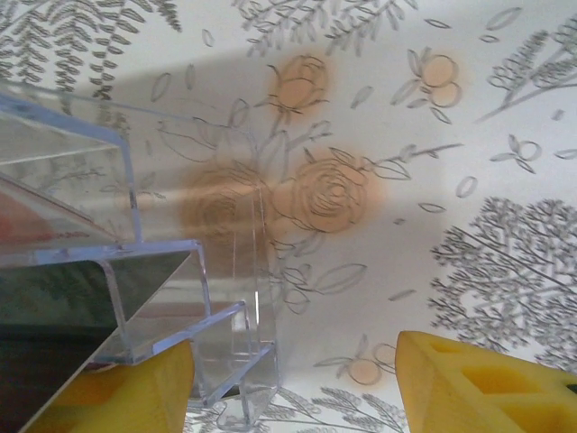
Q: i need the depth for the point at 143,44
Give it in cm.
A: Roughly 13.6 cm.
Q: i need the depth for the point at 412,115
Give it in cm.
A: Roughly 11.4 cm.
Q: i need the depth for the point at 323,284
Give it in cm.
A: Roughly 13.1 cm.
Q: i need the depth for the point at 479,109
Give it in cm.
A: Roughly 10.9 cm.
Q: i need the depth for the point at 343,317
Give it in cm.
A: Roughly 13.0 cm.
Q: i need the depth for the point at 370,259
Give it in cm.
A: Roughly 12.5 cm.
